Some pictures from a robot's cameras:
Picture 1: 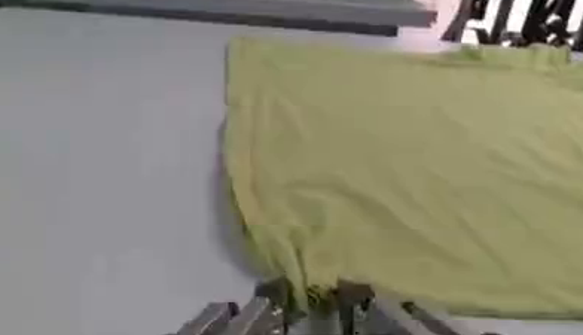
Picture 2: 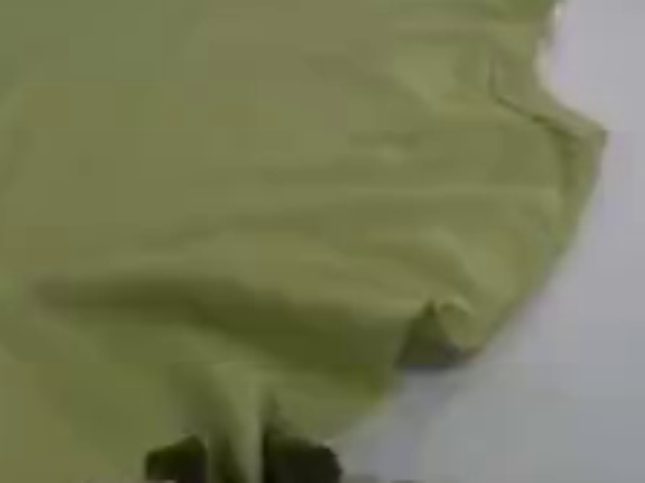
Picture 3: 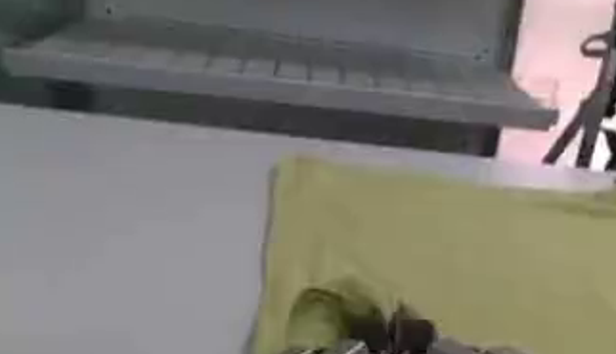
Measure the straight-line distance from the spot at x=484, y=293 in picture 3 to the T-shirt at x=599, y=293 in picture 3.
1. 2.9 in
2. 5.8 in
1

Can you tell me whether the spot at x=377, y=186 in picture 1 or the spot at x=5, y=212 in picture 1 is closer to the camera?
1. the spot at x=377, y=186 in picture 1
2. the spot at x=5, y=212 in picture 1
2

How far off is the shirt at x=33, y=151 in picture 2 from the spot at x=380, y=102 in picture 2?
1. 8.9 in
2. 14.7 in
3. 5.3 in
3

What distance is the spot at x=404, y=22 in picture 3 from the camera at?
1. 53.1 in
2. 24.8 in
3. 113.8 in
1

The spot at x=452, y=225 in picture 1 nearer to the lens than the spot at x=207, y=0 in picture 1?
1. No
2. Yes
2

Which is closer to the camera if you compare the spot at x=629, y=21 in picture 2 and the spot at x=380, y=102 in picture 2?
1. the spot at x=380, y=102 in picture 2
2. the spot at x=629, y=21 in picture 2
1

